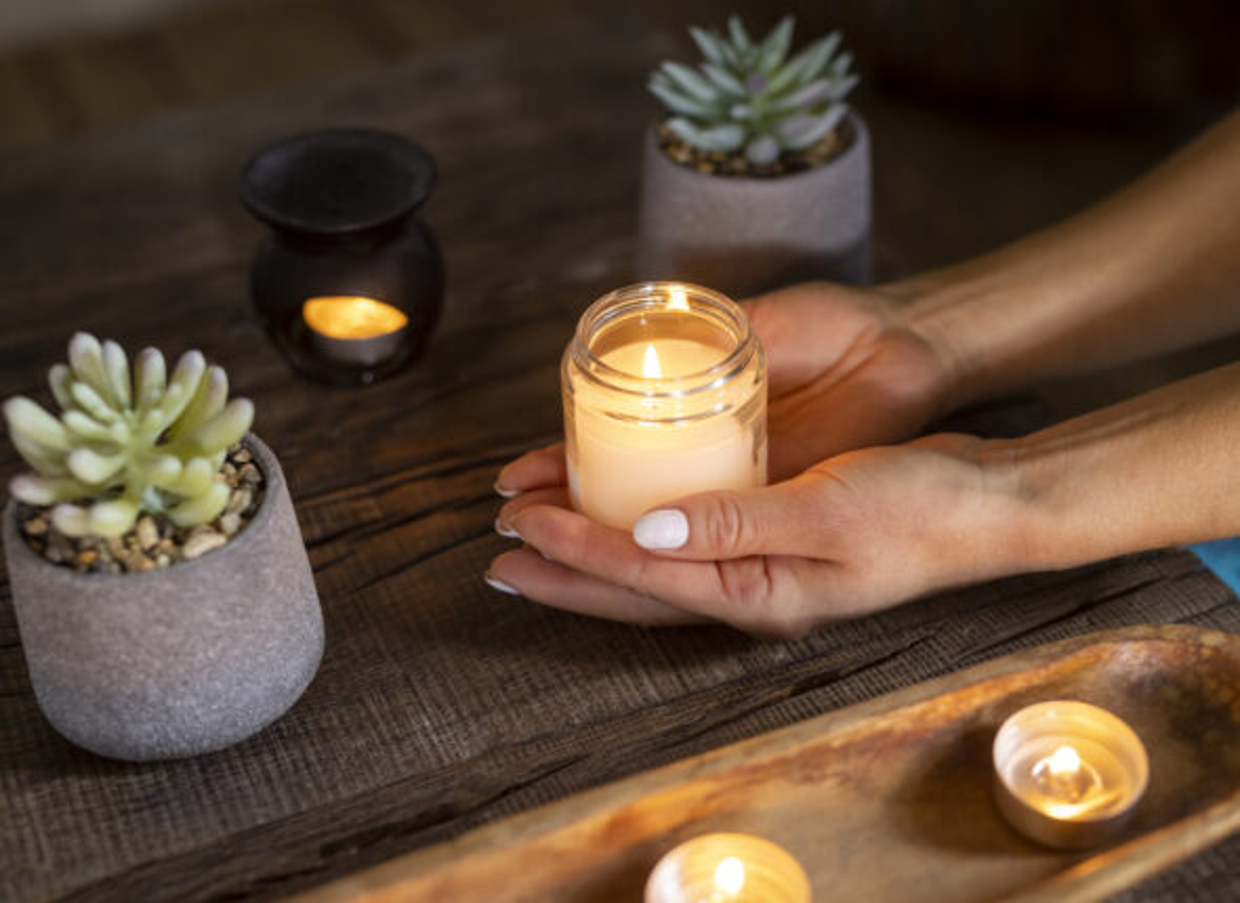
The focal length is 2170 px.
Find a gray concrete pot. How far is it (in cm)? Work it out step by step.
Location: (755, 223)
Opposite edges: (637, 229), (869, 217)
Size in pixels = sqrt((869 - 637)^2 + (229 - 217)^2) = 232 px
True size: about 8.6 cm
Depth = focal length * true size / size in pixels = 2170 * 8.6 / 232 = 80.4 cm
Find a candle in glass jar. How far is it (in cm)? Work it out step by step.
Location: (663, 402)
Opposite edges: (618, 526), (700, 288)
Size in pixels = sqrt((700 - 618)^2 + (526 - 288)^2) = 252 px
True size: about 8.0 cm
Depth = focal length * true size / size in pixels = 2170 * 8.0 / 252 = 68.9 cm
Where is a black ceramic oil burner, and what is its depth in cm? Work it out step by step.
Location: (345, 253)
Opposite edges: (331, 131), (362, 383)
Size in pixels = sqrt((362 - 331)^2 + (383 - 131)^2) = 254 px
True size: about 9.0 cm
Depth = focal length * true size / size in pixels = 2170 * 9.0 / 254 = 76.9 cm
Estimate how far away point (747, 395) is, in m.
0.688
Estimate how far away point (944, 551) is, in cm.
69.5
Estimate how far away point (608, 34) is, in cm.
106.5
